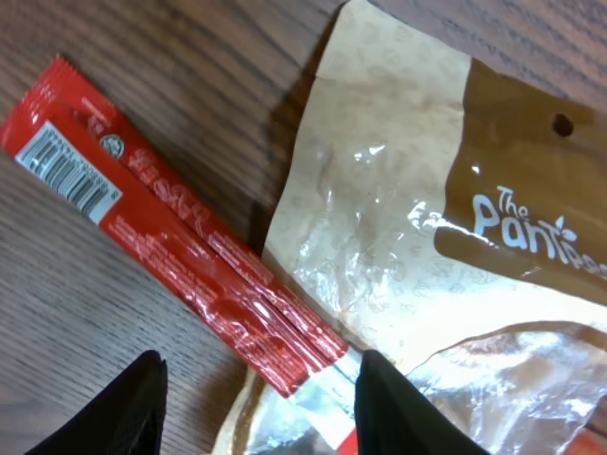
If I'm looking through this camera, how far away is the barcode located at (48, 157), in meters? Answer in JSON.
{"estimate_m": 0.123}
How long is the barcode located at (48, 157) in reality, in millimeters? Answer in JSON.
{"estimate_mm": 31}
